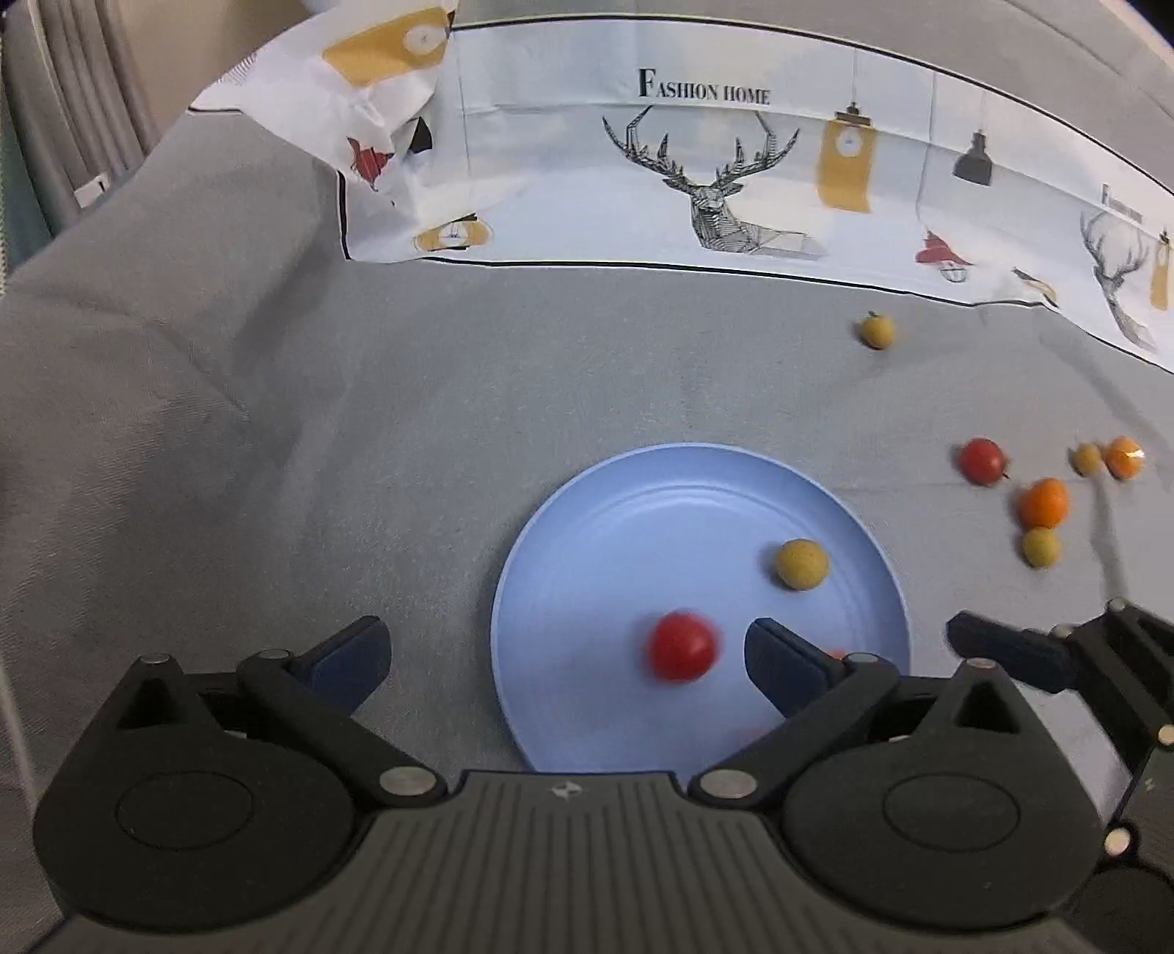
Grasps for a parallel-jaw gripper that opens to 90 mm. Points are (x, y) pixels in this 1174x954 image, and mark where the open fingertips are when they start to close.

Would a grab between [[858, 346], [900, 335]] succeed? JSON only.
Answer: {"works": true}

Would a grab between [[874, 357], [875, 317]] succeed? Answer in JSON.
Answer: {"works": true}

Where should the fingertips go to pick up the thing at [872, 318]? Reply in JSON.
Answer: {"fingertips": [[834, 321], [914, 353]]}

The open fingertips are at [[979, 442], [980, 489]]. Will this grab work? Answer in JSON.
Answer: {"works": true}

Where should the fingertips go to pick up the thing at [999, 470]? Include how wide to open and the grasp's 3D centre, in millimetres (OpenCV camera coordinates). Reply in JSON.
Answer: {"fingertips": [[948, 462], [1012, 465]], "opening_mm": 66, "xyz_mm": [277, -19, 293]}

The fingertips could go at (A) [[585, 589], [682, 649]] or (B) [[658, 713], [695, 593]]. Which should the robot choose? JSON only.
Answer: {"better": "B", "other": "finger_hits_object"}

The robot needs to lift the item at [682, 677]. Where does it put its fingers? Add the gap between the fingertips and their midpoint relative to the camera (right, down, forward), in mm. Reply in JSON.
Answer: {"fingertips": [[630, 622], [729, 682]], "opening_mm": 52, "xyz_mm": [47, 71, 229]}

